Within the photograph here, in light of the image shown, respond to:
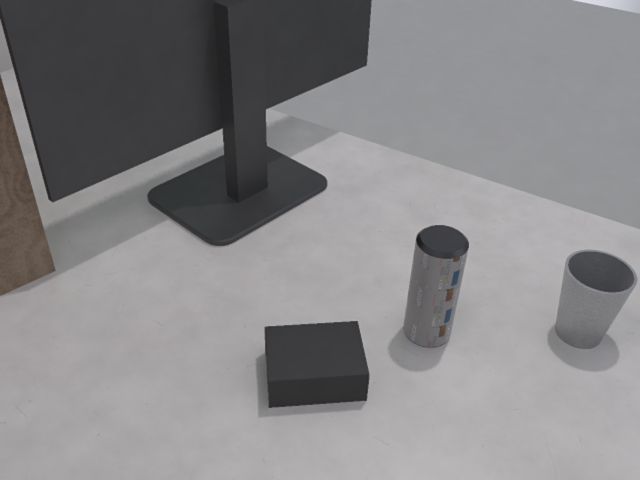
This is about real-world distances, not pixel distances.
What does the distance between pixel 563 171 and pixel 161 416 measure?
253.0cm

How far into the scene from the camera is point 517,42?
398.4 cm

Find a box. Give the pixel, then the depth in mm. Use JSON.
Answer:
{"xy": [315, 364], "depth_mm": 658}

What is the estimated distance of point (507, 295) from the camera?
806 mm

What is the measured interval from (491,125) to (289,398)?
2717mm

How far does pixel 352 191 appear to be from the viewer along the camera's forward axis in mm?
974

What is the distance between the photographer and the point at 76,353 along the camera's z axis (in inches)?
28.13

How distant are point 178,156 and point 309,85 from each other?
235 millimetres

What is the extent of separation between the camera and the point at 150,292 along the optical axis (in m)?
0.793

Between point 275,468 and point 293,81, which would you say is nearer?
point 275,468

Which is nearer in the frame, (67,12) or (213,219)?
(67,12)

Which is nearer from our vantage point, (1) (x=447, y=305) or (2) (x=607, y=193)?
(1) (x=447, y=305)

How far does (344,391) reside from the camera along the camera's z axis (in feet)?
2.170

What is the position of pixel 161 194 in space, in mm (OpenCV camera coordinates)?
(-222, -64, 938)

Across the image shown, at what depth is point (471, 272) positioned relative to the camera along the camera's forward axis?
838 millimetres

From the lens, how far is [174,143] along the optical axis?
82.8 cm

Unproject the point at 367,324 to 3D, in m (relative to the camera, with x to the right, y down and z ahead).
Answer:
(0.054, 0.096, 0.761)

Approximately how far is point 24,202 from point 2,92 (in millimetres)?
130

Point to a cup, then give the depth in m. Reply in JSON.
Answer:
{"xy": [587, 304], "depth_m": 0.693}
